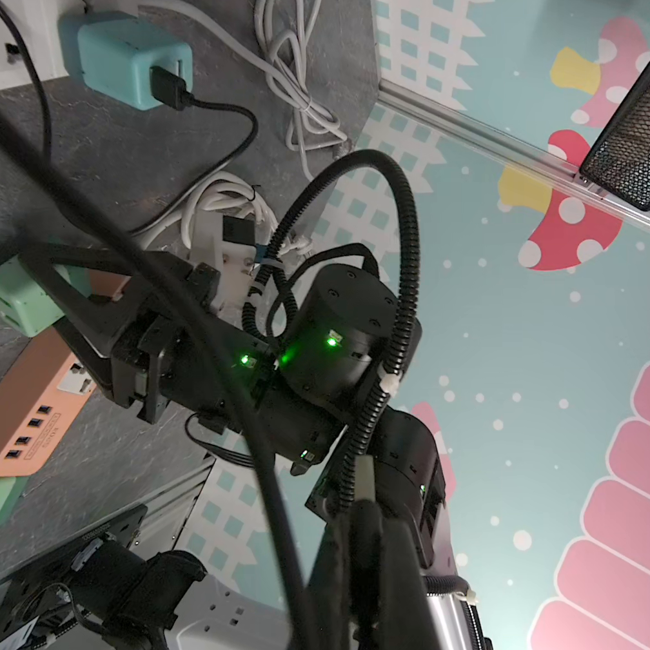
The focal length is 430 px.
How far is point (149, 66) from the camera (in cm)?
20.5
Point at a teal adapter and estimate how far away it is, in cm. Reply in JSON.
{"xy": [115, 45], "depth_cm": 19.9}
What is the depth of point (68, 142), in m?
0.267
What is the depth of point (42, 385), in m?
0.295
